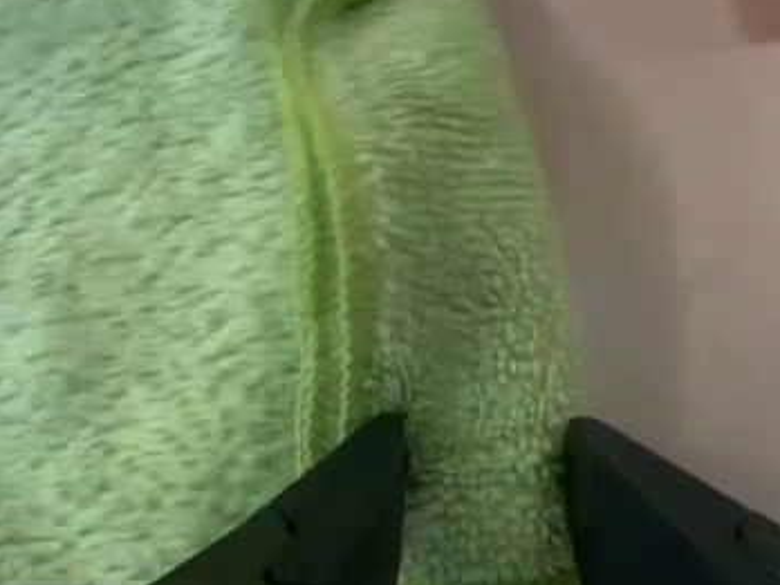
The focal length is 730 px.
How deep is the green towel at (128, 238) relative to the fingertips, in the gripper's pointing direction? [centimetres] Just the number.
2.9
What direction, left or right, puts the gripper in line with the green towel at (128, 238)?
left
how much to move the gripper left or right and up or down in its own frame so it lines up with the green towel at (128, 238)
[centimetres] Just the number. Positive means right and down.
(-6.4, -2.6)
